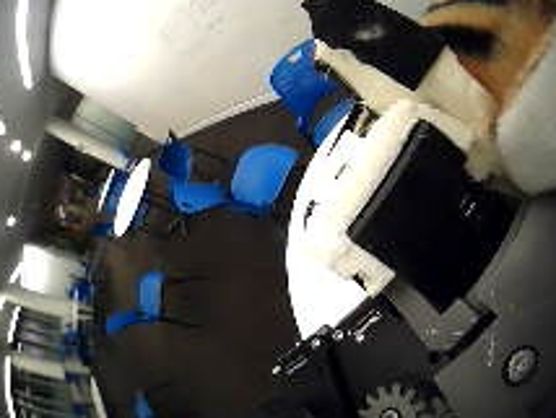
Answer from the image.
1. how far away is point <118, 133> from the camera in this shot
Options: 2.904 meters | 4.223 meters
4.223 meters
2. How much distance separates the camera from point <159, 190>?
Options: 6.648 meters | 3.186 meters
3.186 meters
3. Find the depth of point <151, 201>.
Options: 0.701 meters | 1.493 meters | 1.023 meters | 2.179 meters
2.179 meters
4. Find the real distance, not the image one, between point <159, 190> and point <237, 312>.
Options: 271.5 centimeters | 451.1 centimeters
271.5 centimeters
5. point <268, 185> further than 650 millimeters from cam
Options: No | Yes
Yes
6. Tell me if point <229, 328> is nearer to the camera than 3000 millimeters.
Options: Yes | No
Yes
